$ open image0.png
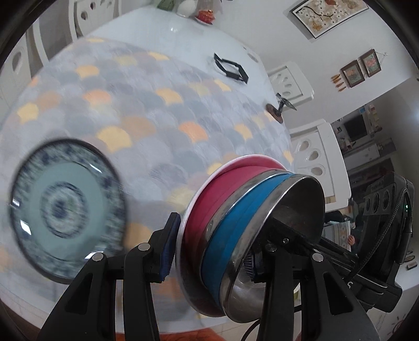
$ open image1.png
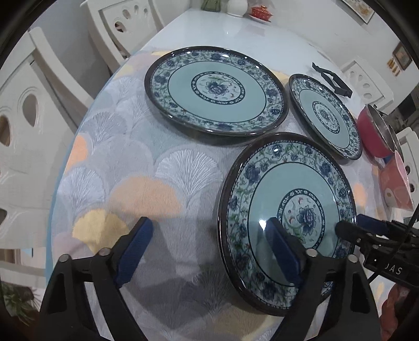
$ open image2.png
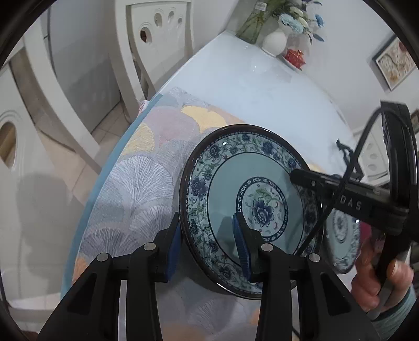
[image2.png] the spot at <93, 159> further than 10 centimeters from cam Yes
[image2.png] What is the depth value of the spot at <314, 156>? 26.0 centimeters
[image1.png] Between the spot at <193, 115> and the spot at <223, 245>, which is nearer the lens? The spot at <223, 245>
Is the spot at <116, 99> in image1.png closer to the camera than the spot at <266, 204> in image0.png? No
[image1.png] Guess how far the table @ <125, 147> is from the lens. 13.0 centimeters
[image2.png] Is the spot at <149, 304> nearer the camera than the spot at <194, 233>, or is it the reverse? The spot at <149, 304>
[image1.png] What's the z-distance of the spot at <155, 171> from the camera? 12.7 centimeters
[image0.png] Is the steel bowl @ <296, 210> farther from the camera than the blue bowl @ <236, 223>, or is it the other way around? The steel bowl
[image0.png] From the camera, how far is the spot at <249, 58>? 68.9 centimeters
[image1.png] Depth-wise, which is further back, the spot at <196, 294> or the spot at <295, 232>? The spot at <295, 232>
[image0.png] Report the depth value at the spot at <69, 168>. 14.4 centimeters
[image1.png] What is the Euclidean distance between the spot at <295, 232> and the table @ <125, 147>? 17.2 centimeters
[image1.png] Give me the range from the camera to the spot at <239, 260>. 10.2 centimeters
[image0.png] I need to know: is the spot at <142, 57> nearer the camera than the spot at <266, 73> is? Yes
